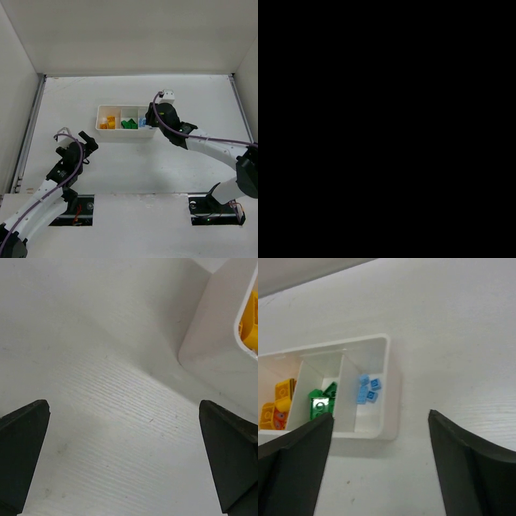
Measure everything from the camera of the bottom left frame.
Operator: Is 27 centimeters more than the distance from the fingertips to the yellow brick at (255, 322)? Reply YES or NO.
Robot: YES
